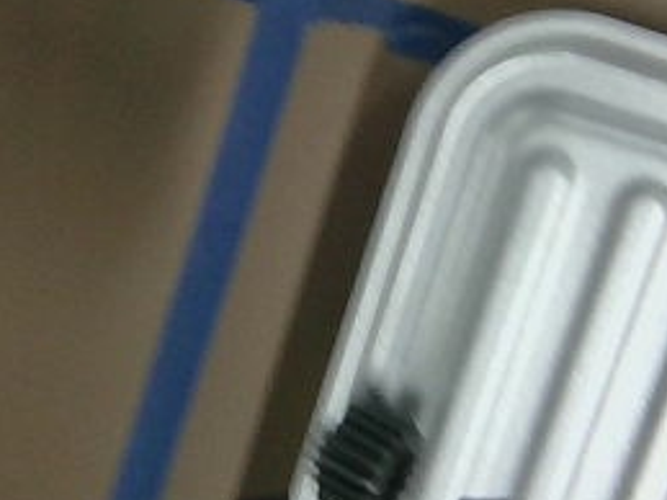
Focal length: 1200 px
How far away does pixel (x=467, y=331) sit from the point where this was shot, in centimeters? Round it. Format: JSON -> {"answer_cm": 24}
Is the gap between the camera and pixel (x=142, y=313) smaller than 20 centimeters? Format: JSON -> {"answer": false}
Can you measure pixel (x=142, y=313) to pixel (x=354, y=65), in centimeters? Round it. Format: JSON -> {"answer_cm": 7}
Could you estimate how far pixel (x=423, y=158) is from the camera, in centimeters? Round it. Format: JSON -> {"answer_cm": 23}
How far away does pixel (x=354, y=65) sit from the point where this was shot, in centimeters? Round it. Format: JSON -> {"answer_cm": 23}
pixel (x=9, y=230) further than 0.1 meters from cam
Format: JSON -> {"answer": true}
